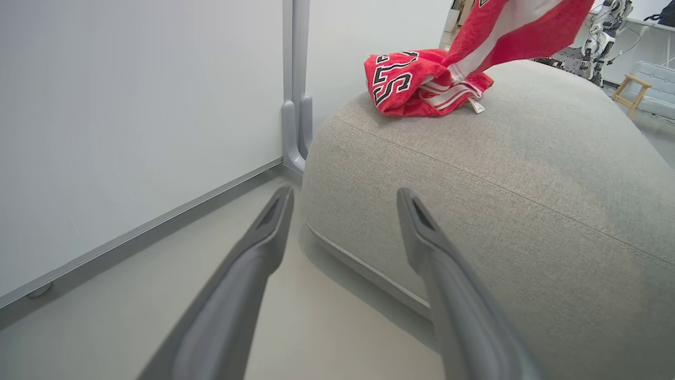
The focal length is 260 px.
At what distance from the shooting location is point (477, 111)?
14.73 inches

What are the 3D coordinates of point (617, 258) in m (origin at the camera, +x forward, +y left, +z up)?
(0.245, -0.284, -0.080)

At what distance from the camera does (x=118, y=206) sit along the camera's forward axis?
43.4 cm

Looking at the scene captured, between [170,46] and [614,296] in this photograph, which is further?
[170,46]

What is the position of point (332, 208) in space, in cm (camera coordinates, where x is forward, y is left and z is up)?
(41.7, 0.9, -4.4)

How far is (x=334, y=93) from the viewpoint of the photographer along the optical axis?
79.5 centimetres

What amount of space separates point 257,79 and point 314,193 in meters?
0.299

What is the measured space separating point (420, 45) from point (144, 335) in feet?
4.272

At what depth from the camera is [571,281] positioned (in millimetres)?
262

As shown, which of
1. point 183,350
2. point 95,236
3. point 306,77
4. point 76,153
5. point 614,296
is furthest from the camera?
point 306,77

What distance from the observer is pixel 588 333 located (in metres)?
0.266

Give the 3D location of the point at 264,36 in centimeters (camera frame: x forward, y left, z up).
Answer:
(52.1, 15.0, 29.7)

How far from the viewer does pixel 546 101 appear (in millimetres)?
450

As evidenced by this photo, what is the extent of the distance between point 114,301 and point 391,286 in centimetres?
48.9

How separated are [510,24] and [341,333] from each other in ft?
1.695

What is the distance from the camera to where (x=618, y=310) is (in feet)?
0.810

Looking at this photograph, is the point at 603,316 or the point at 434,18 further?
the point at 434,18

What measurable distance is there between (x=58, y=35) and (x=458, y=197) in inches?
20.59

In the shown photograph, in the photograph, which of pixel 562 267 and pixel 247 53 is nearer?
pixel 562 267

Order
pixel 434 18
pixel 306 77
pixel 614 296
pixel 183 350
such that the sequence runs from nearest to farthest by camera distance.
pixel 183 350 → pixel 614 296 → pixel 306 77 → pixel 434 18

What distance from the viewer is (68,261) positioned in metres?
0.402

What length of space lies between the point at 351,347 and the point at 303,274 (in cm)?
16.4

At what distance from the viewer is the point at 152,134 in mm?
429
